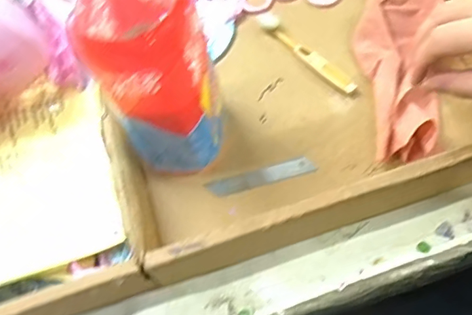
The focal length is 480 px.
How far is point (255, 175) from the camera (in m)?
0.43
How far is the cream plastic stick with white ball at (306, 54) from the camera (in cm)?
49.4
